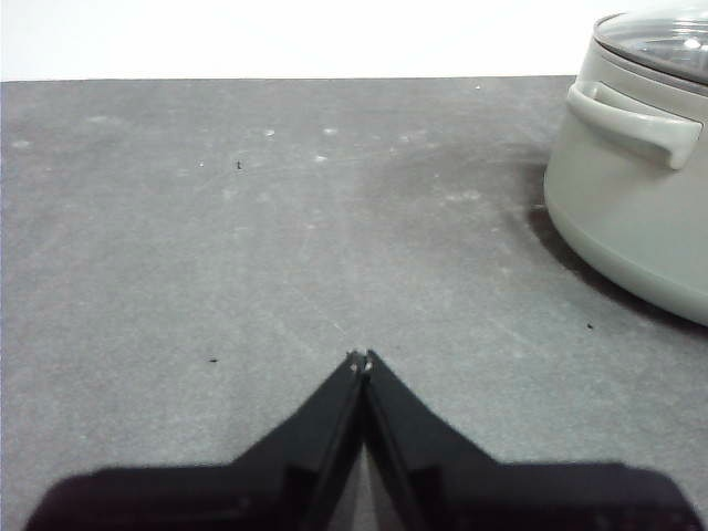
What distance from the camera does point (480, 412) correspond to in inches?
9.73

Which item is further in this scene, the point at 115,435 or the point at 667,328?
the point at 667,328

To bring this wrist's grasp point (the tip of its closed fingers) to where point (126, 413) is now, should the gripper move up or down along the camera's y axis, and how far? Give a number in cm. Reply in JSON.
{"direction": "down", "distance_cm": 4.3}

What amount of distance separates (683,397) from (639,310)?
68 millimetres

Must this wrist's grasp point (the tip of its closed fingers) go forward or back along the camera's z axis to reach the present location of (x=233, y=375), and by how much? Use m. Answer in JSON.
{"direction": "forward", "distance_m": 0.127}

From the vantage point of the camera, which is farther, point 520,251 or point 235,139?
point 235,139

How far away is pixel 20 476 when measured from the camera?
0.211 m

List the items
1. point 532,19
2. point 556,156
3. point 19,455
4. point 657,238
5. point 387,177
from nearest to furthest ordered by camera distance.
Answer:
point 19,455 → point 657,238 → point 556,156 → point 387,177 → point 532,19

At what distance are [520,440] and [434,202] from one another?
0.228 meters

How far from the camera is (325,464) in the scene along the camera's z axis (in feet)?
0.259

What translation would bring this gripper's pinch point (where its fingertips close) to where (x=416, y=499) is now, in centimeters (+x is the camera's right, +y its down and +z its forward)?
(0.7, 0.5, -6.4)

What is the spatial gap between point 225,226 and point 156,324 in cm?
11.0

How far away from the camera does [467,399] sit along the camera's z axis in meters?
0.253

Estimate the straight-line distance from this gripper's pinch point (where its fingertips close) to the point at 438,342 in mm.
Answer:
159

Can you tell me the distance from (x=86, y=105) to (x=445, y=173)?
1.369 ft

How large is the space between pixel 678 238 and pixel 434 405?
156 millimetres

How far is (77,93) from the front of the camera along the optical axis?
0.608m

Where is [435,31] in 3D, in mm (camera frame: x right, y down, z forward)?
(100, -323, 694)

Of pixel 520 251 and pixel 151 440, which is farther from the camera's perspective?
pixel 520 251

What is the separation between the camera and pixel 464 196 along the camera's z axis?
1.409ft

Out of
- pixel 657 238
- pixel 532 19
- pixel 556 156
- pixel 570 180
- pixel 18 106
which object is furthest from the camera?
pixel 532 19

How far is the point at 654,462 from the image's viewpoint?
228mm

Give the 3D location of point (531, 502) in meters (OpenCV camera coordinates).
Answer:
(0.017, 0.024, 0.052)

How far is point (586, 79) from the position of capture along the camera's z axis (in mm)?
307

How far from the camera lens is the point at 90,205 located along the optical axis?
392 mm

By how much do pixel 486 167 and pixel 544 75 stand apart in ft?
1.174

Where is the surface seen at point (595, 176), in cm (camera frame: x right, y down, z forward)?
(13.8, -5.3, 29.8)
